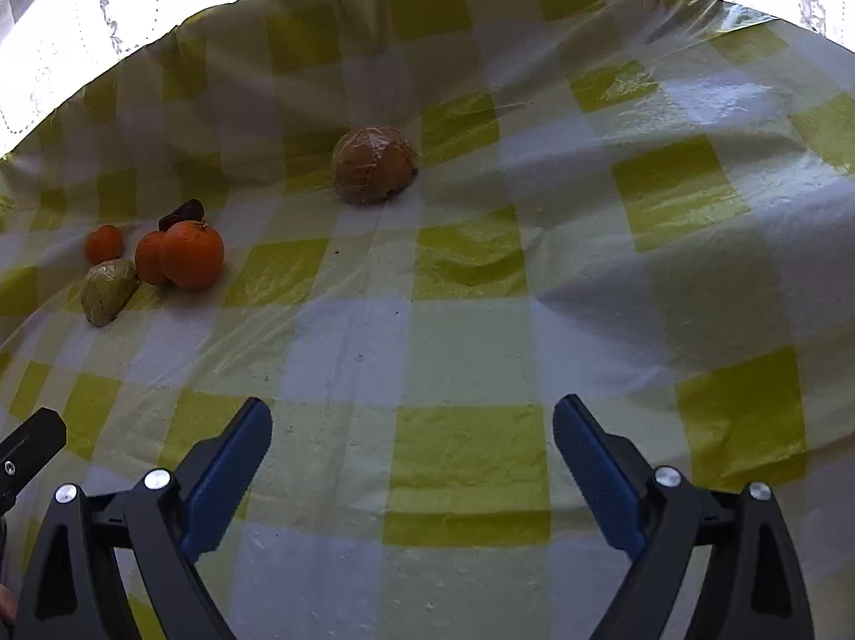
### i wonder if the brown wrapped fruit at (374, 164) is wider than 4 centimeters
A: No
B: Yes
B

### camera to the greenish fruit at (108, 291) distance pls
A: 20.6 centimeters
B: 7.6 centimeters
C: 12.5 centimeters
D: 34.0 centimeters
A

### How far does the oranges at (192, 255) lie from the point of view of this shot?
A: 37.9 centimeters
B: 19.2 centimeters
B

### How far from the brown wrapped fruit at (374, 164) is the table at (718, 266)?
A: 20.0 centimeters
B: 12.8 centimeters
C: 8.2 centimeters
A

### What's the z-distance of the table at (718, 266) from the camera?
A: 20.8 centimeters
B: 11.0 centimeters
C: 5.8 centimeters
B

### What's the spatial distance between the oranges at (192, 255) and the greenish fruit at (108, 291)?
A: 9.6 centimeters
B: 4.5 centimeters
A

